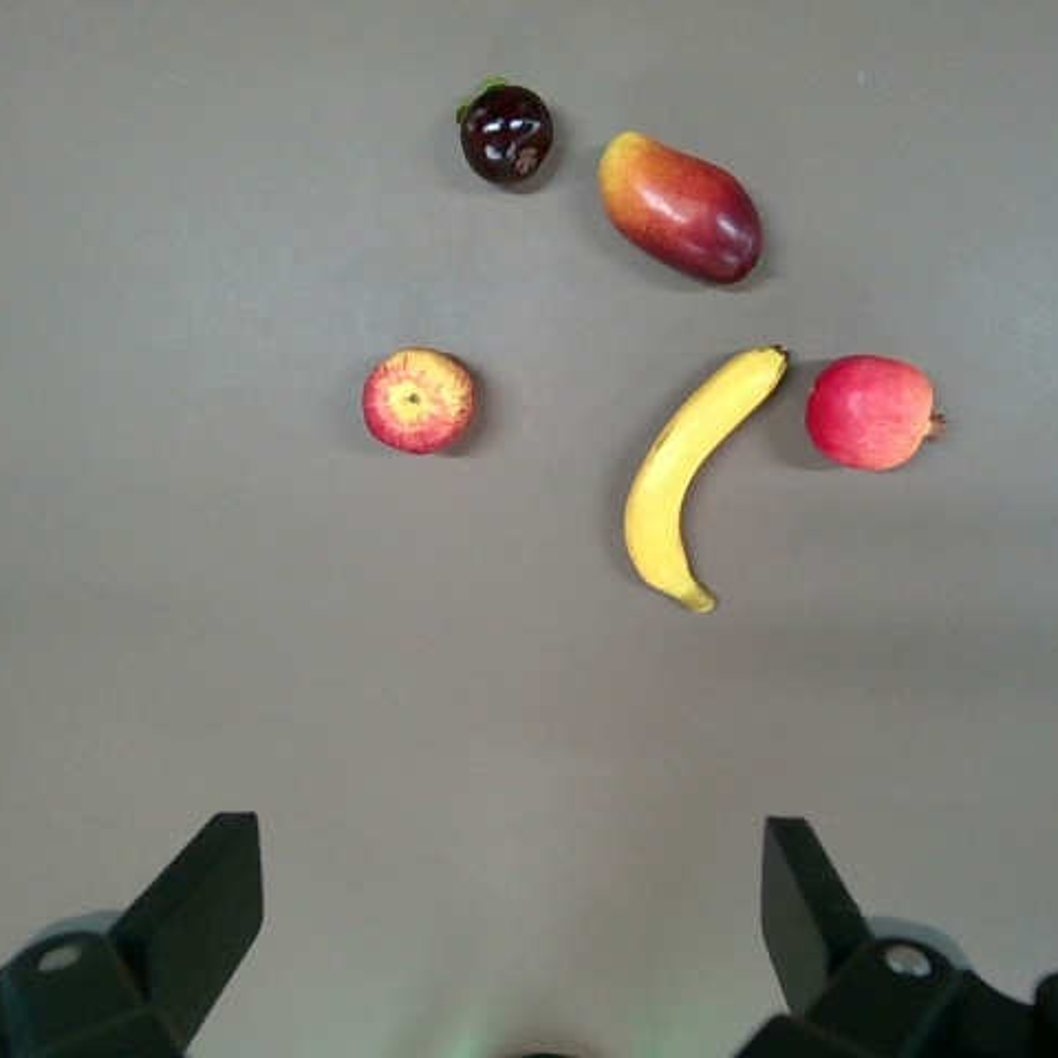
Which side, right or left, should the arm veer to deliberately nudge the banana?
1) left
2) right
2
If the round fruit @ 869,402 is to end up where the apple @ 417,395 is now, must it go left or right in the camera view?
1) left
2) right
1
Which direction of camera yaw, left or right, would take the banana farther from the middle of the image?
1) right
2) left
2
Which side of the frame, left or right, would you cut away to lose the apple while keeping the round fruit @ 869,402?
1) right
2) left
2
